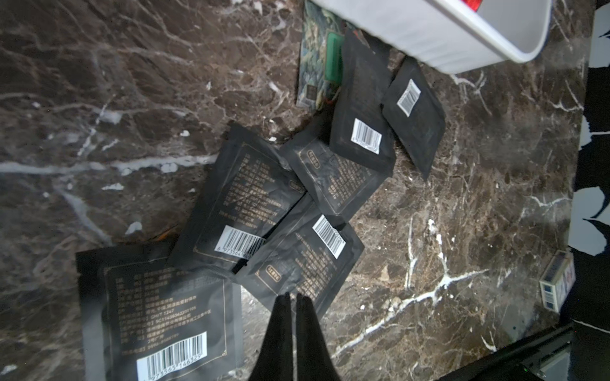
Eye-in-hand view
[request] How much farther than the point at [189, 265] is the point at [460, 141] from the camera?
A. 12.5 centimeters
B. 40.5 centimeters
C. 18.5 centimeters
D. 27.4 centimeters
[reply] A
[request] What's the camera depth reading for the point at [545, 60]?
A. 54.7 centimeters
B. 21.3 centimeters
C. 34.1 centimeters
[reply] C
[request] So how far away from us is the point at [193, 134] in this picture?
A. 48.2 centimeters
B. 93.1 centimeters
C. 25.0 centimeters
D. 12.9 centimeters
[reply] D
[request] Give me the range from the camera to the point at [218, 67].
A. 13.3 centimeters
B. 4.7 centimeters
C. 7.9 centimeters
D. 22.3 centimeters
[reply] A
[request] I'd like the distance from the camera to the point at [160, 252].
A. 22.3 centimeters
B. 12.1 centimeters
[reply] B
